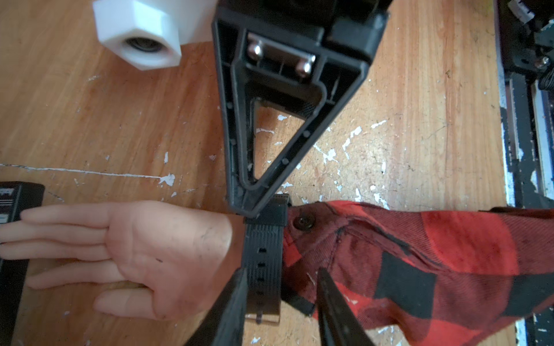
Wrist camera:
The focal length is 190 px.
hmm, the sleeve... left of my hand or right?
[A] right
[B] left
[A]

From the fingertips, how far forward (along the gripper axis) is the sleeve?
10 mm

